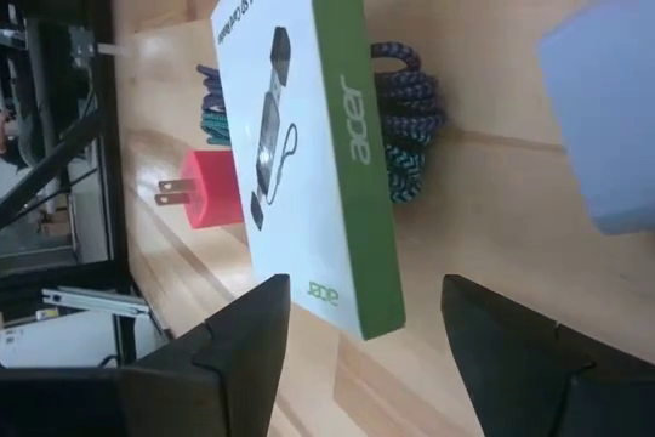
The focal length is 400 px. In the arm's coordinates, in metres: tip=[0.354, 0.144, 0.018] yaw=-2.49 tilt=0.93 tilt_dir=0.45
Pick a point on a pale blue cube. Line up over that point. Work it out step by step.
Pale blue cube: at (643, 115)
Going straight down, the gripper lands at: (367, 288)
Error right in the image ≈ 0.055 m
Error up in the image ≈ 0.044 m
Image right, in the arm's axes = (cos(yaw), sin(yaw)) = (cos(-2.49), sin(-2.49)) = (-0.795, -0.606)
Image up, in the arm's axes = (-sin(yaw), cos(yaw)) = (0.606, -0.795)
Move = error right × image right + error up × image up = 0.055 × (-0.795, -0.606) + 0.044 × (0.606, -0.795) = (-0.017, -0.068) m
New position = tip + move = (0.354, 0.144) + (-0.017, -0.068) = (0.337, 0.076) m
Length of the move = √((-0.017)² + (-0.068)²) = 0.070 m
Lined up before the move (within 0.02 m)? 0.070 ≥ 0.02, so no
